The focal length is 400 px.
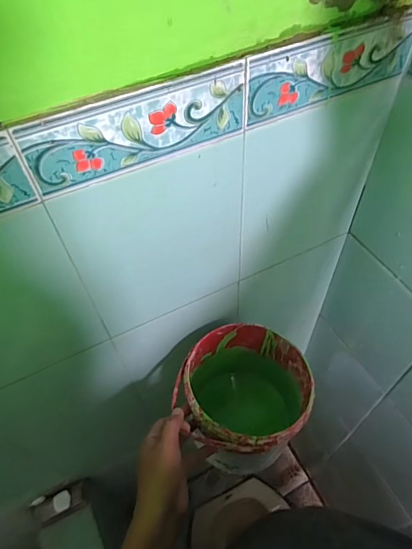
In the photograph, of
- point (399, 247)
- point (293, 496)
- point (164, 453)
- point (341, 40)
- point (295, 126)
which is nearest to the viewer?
point (341, 40)

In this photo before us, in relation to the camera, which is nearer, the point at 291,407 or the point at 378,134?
the point at 378,134

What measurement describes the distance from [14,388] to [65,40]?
0.845m

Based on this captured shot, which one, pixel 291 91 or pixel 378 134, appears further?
pixel 378 134

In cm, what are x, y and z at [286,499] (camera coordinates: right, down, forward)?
(29.4, 82.4, 145.1)

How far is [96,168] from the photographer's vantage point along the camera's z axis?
1.131 ft

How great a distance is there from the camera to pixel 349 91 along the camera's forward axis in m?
0.417

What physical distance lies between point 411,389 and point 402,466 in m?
0.236

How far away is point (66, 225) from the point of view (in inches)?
14.81

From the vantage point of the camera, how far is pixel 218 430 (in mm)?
528

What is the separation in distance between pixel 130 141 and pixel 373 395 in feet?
2.290

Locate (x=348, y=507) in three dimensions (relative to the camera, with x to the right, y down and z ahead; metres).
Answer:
(0.388, 0.635, 1.079)

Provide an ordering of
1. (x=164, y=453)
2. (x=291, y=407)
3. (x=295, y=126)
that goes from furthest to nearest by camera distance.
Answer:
1. (x=291, y=407)
2. (x=164, y=453)
3. (x=295, y=126)

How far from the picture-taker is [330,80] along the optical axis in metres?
0.393

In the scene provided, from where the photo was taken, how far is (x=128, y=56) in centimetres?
30.1

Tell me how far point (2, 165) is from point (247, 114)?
0.220 m

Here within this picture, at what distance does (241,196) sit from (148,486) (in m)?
0.349

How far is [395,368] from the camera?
2.254 feet

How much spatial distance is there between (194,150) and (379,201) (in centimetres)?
30.4

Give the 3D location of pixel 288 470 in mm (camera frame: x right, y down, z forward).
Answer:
(319, 757, 1527)

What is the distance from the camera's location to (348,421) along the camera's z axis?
933 mm

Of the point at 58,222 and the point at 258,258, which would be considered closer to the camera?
the point at 58,222

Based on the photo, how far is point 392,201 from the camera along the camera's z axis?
0.531 metres
